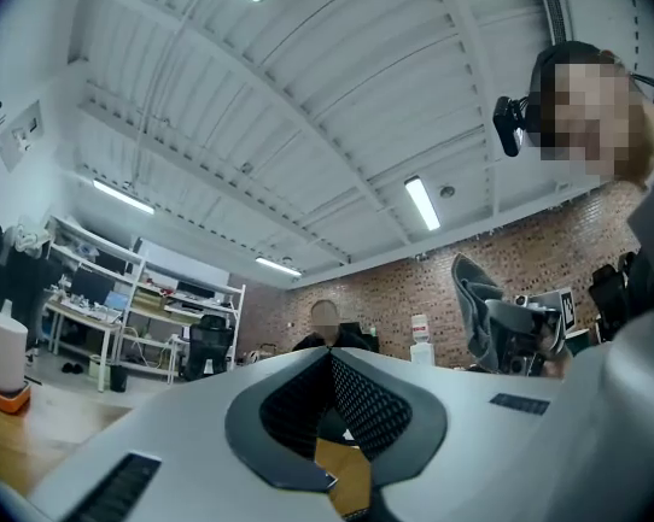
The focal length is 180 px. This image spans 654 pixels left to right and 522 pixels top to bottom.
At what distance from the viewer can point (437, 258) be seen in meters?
3.425

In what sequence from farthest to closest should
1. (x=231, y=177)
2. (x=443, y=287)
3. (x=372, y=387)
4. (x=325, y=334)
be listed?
(x=443, y=287)
(x=231, y=177)
(x=325, y=334)
(x=372, y=387)

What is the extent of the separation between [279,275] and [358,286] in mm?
2668

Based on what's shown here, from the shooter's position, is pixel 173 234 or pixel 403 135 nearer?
pixel 403 135

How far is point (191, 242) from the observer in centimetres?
395.3

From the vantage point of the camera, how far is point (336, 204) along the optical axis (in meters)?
2.992

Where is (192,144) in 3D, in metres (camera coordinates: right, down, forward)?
(-1.817, -1.552, 1.854)

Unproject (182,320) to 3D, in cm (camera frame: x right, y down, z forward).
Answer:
(-269.0, 111.9, 282.5)

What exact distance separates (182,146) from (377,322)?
464.3cm

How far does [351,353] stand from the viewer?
0.098 meters

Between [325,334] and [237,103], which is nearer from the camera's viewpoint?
[325,334]

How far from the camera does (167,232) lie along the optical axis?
3.513m

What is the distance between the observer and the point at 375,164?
2257 mm

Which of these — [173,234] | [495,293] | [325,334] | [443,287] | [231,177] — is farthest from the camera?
[173,234]

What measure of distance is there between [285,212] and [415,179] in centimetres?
226.9

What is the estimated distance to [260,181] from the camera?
2553 millimetres

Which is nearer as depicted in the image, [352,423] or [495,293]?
[352,423]

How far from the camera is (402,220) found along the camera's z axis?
3379 millimetres

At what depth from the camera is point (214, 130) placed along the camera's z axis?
1730mm

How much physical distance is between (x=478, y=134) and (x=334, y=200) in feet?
7.589

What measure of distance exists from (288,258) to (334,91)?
385.6 centimetres

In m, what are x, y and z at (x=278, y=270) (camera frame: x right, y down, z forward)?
(-1.522, 0.304, 5.563)

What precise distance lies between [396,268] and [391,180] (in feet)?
6.924
